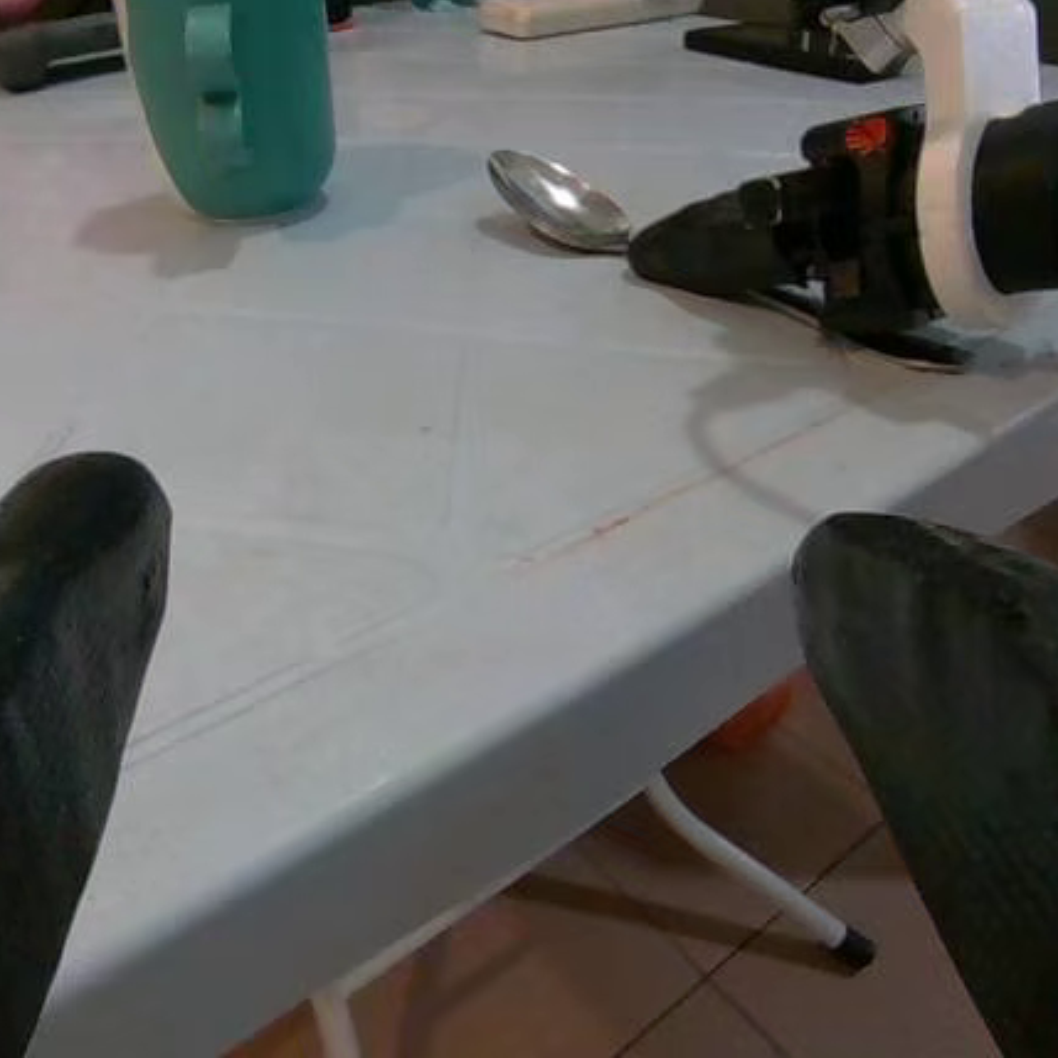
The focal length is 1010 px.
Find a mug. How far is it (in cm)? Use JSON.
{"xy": [223, 33], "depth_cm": 33.5}
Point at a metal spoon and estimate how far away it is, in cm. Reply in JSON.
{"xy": [563, 205], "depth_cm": 35.4}
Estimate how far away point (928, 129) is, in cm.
24.8
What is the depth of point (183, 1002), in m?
0.154
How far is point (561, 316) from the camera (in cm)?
31.3
